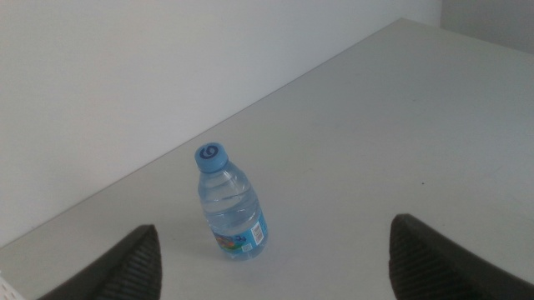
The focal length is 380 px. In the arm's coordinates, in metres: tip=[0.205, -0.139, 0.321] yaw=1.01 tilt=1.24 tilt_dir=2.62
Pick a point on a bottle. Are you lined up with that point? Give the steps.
Bottle: pixel (234, 208)
Going straight down, the gripper lands: below the picture
Gap right in the picture ≈ -0.071 m
Gap up in the picture ≈ 0.207 m
Picture right, in the arm's axes = (cos(yaw), sin(yaw)) = (cos(1.01), sin(1.01)) = (0.532, 0.847)
Picture up, in the arm's axes = (-sin(yaw), cos(yaw)) = (-0.847, 0.532)
Move = gap right · picture right + gap up · picture up = -0.071 · (0.532, 0.847) + 0.207 · (-0.847, 0.532) = (-0.213, 0.050) m
Target = tip + move = (0.205, -0.139) + (-0.213, 0.050) = (-0.008, -0.089) m
Distance to move = √((-0.213)² + 0.050²) = 0.219 m
Lined up (within 0.02 m)? 0.219 ≥ 0.02, so no
